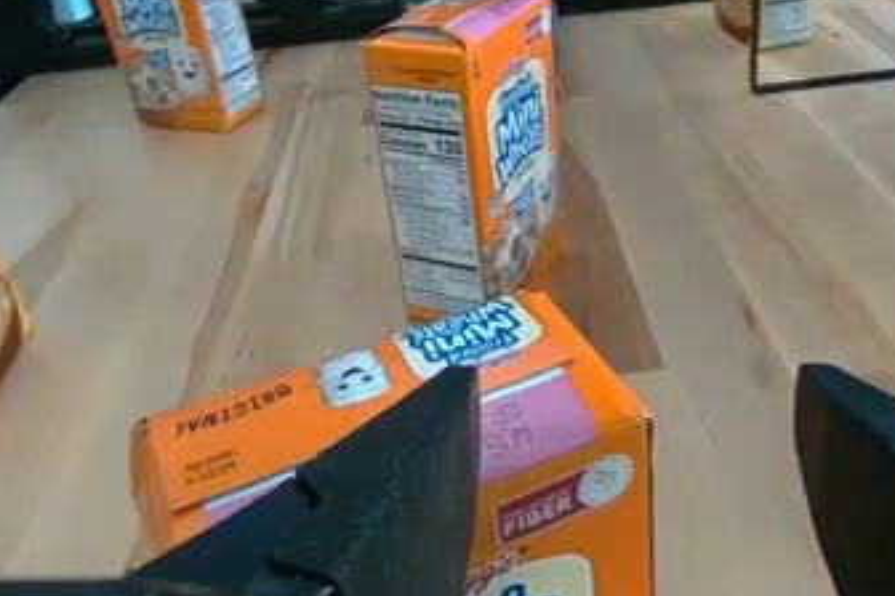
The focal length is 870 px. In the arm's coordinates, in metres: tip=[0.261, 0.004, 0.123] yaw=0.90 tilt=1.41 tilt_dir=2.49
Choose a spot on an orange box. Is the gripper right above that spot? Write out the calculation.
Orange box: pixel (560, 504)
Where the gripper would land: below the picture
Gap right in the picture ≈ -0.015 m
Gap up in the picture ≈ 0.009 m
Picture right, in the arm's axes = (cos(yaw), sin(yaw)) = (cos(0.90), sin(0.90)) = (0.622, 0.783)
Picture up, in the arm's axes = (-sin(yaw), cos(yaw)) = (-0.783, 0.622)
Move = gap right * picture right + gap up * picture up = -0.015 * (0.622, 0.783) + 0.009 * (-0.783, 0.622) = (-0.016, -0.006) m
Goal = tip + move = (0.261, 0.004) + (-0.016, -0.006) = (0.245, -0.002) m
Distance to move = sqrt((-0.016)^2 + (-0.006)^2) = 0.017 m
Lined up (within 0.02 m)? 0.017 < 0.02, so yes
